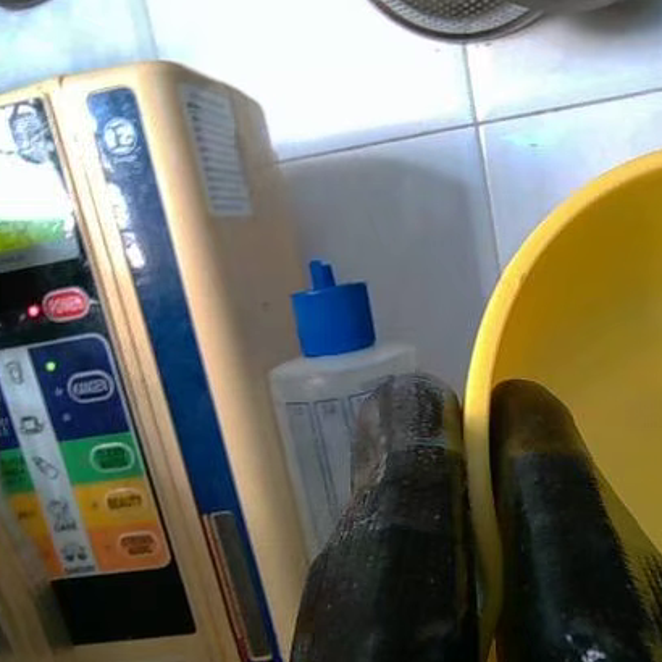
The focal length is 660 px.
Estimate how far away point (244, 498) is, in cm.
26.8
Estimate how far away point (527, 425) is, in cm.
8.3
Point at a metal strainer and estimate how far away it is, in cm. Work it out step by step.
Location: (441, 12)
Edges: (386, 13), (540, 13)
Size in the image = 540 - 386 = 154 px
Actual size ≈ 9.1 cm
Distance = focal length · actual size / size in the image = 660 · 9.1 / 154 = 39.0 cm
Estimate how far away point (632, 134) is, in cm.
40.5
